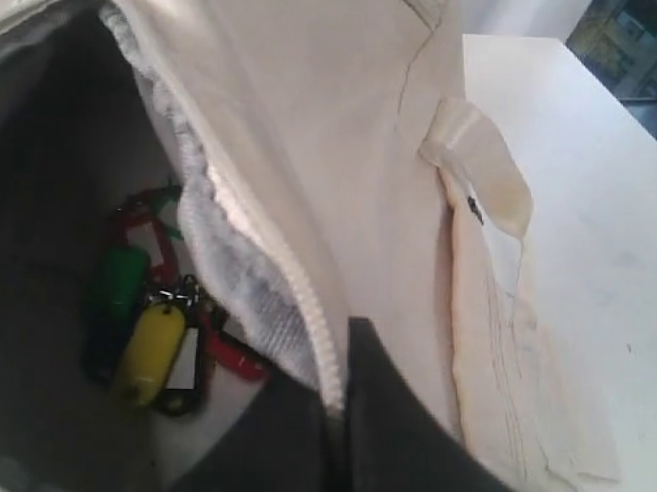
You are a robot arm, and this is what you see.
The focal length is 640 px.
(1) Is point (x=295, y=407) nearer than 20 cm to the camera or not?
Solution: yes
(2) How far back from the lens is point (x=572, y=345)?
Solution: Approximately 47.0 cm.
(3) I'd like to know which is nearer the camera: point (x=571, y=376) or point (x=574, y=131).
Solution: Looks like point (x=571, y=376).
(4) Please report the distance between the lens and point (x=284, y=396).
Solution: I'd say 9.0 cm.
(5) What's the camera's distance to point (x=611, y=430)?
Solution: Roughly 43.2 cm from the viewpoint.
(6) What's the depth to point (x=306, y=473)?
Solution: Somewhere near 7.2 cm.
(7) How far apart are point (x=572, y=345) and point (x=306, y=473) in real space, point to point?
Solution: I'd say 43.8 cm.
